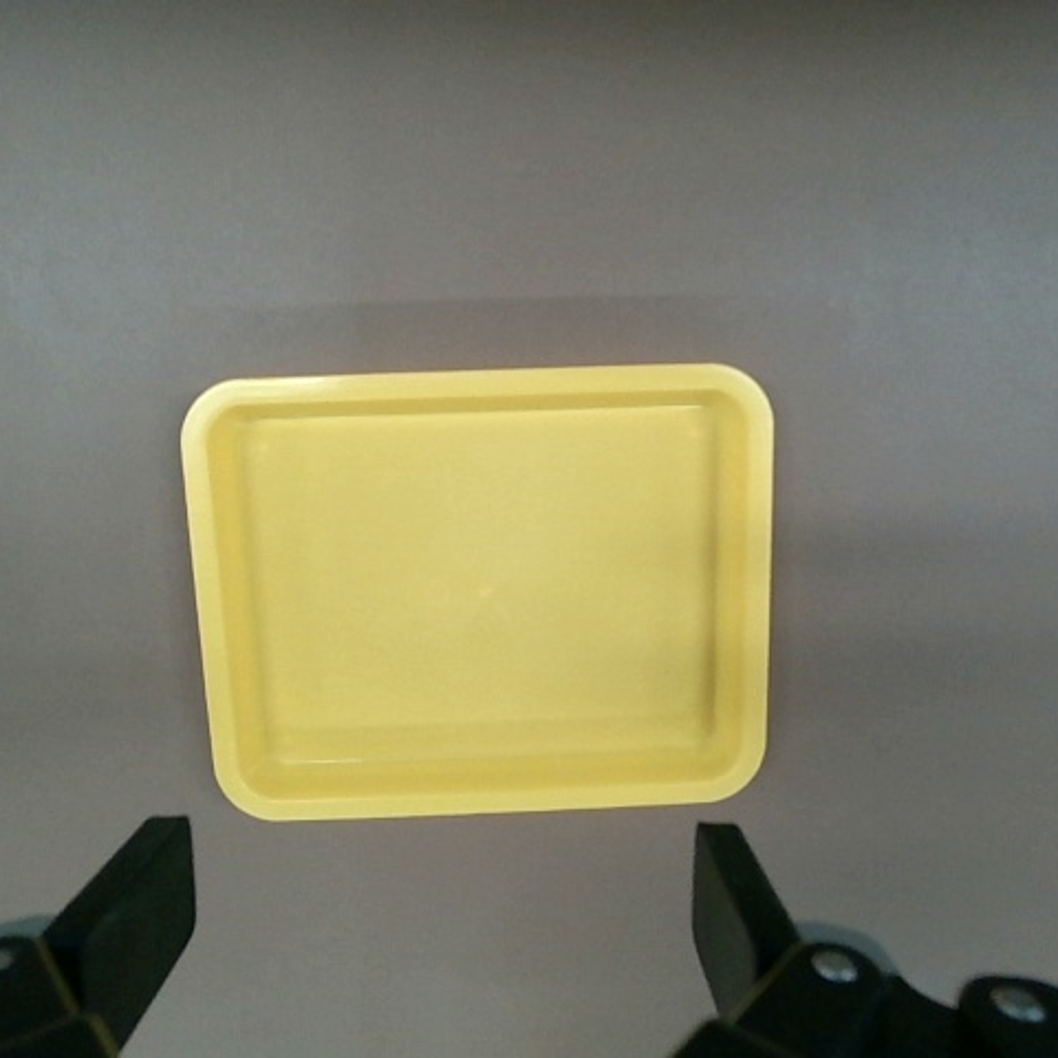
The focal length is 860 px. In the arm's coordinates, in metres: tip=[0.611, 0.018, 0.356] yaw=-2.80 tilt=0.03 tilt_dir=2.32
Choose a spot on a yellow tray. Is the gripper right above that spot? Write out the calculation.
Yellow tray: pixel (483, 585)
Spot straight below the gripper: (479, 546)
Error right in the image: about 0.002 m
Error up in the image: about -0.024 m
Image right, in the arm's axes = (cos(yaw), sin(yaw)) = (cos(-2.80), sin(-2.80)) = (-0.942, -0.335)
Image up, in the arm's axes = (-sin(yaw), cos(yaw)) = (0.335, -0.942)
Move = error right * image right + error up * image up = 0.002 * (-0.942, -0.335) + (-0.024) * (0.335, -0.942) = (-0.010, 0.022) m
New position = tip + move = (0.611, 0.018) + (-0.010, 0.022) = (0.601, 0.040) m
Length of the move = sqrt((-0.010)^2 + 0.022^2) = 0.024 m
Lined up (within 0.02 m)? 0.024 >= 0.02, so no
